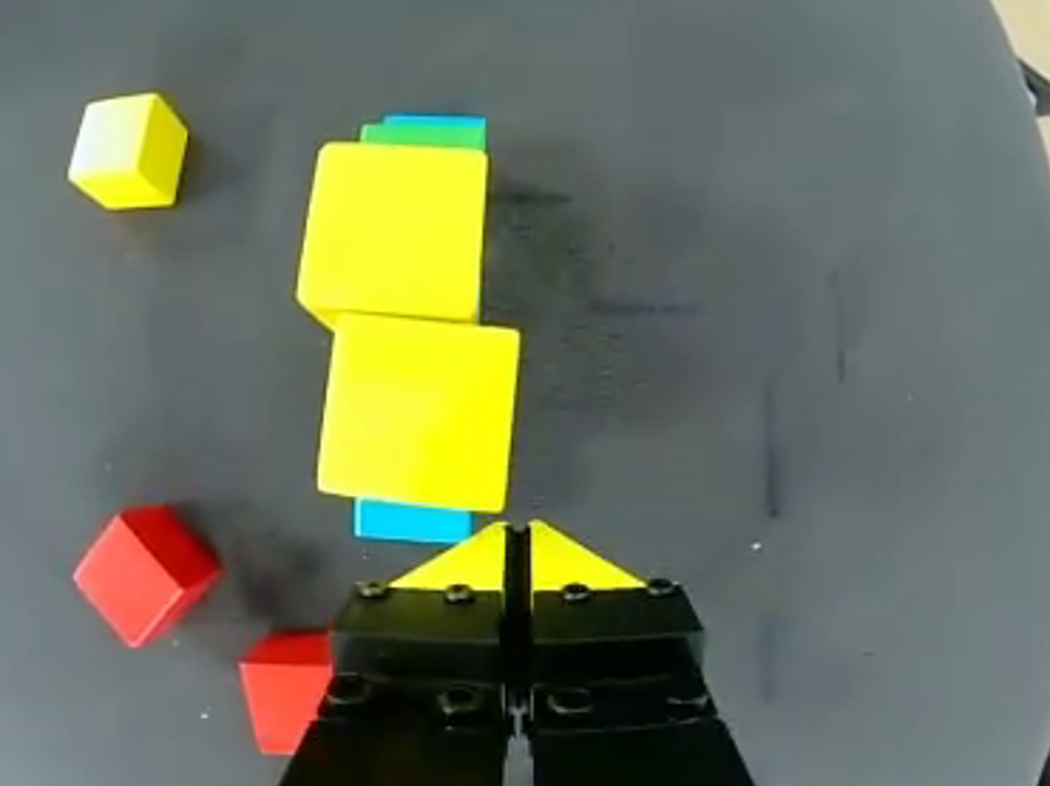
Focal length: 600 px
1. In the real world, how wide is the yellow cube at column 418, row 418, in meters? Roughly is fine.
Looks like 0.03 m.
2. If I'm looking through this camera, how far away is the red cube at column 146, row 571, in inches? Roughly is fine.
The camera is 5 in from the red cube at column 146, row 571.
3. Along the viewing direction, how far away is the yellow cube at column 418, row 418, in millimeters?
Roughly 91 mm.
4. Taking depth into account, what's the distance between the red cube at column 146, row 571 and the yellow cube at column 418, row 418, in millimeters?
Approximately 111 mm.
